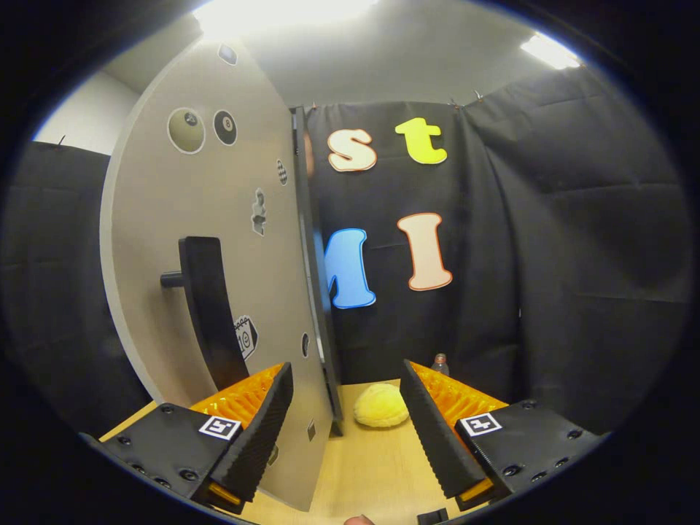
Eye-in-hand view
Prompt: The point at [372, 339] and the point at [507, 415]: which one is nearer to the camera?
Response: The point at [507, 415] is the nearer one.

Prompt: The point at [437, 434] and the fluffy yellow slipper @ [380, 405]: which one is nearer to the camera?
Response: The point at [437, 434] is the nearer one.

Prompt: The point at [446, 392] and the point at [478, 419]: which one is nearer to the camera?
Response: The point at [478, 419] is the nearer one.

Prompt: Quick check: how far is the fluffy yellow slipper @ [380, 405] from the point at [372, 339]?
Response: About 40 centimetres.

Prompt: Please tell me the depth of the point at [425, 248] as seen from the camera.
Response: The camera is 84 centimetres from the point at [425, 248].

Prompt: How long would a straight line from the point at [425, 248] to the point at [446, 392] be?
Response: 79 centimetres

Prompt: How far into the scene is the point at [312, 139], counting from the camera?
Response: Approximately 89 centimetres.

